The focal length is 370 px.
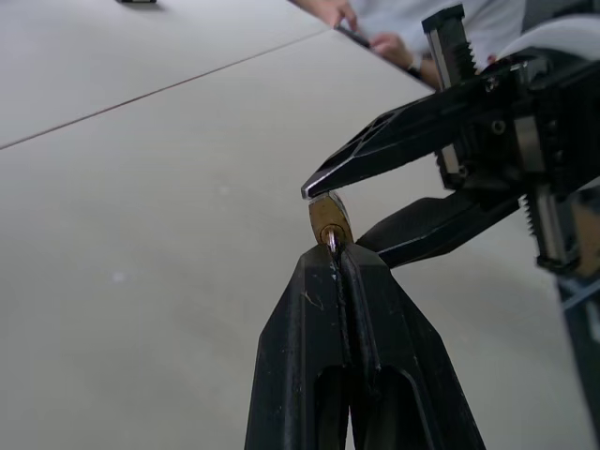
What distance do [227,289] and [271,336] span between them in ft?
0.46

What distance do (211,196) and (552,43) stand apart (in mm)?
194

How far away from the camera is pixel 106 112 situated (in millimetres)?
258

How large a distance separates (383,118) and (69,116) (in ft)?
0.72

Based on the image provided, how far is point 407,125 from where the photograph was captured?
11.2cm

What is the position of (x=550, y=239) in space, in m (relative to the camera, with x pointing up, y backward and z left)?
(-0.005, -0.134, -0.092)

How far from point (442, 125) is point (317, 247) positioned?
0.197ft

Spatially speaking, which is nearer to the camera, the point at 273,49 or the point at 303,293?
the point at 303,293

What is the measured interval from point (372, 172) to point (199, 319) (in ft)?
0.39

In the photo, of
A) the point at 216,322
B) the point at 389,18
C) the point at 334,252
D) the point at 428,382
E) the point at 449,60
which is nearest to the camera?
the point at 428,382

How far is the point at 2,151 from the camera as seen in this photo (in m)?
0.20

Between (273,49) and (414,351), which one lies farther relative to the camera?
(273,49)

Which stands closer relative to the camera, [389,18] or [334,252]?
[334,252]

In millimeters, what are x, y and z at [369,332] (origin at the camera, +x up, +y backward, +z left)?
(-18, -63, -12)

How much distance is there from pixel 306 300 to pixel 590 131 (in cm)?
10.7

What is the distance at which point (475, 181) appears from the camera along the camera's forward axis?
0.14 m

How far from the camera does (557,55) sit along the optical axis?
0.388 ft

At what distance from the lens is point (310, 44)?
55.4cm

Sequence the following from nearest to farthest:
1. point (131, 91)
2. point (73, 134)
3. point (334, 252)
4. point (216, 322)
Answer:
point (334, 252) → point (216, 322) → point (73, 134) → point (131, 91)

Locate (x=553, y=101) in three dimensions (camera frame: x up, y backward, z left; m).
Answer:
(0.038, -0.111, -0.077)

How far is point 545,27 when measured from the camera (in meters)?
0.13

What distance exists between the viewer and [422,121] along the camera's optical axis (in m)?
0.11

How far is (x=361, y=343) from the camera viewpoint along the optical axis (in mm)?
62
